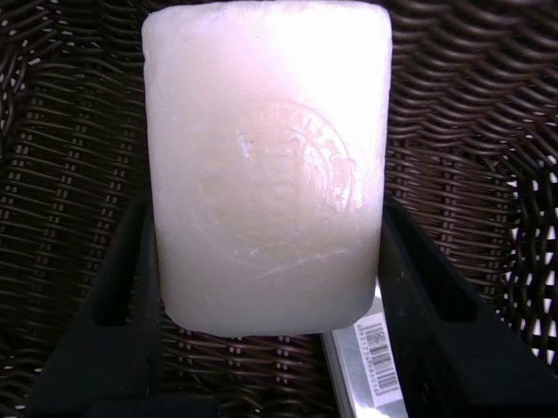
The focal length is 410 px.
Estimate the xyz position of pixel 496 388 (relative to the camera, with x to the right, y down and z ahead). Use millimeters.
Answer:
(37, 30, 72)

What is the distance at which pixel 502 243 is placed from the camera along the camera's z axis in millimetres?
209

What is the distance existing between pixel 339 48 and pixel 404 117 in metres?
0.10

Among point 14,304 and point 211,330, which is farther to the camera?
point 14,304

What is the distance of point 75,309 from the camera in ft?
0.55

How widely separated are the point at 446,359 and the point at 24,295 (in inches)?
6.41

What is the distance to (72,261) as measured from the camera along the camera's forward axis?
0.553 ft

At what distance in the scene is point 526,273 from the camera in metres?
0.20

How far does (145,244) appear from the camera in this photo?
0.341 ft

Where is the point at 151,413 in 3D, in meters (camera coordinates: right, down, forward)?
(-0.020, 0.032, 0.061)

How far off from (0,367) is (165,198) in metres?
0.11

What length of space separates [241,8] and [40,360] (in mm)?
152

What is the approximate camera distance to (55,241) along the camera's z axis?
0.17 metres

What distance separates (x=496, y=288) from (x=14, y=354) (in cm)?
21.8

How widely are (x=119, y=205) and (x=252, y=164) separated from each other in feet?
0.33

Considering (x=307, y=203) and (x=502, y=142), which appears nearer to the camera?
(x=307, y=203)

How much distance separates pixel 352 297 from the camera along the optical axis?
4.51 inches

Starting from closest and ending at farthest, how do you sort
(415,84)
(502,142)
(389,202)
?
(389,202) → (415,84) → (502,142)

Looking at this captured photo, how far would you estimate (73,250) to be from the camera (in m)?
0.17

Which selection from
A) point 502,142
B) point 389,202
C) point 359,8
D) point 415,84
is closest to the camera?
point 359,8

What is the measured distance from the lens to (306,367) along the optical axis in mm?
181

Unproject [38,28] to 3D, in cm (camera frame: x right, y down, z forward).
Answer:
(-10.2, -7.6, 16.1)
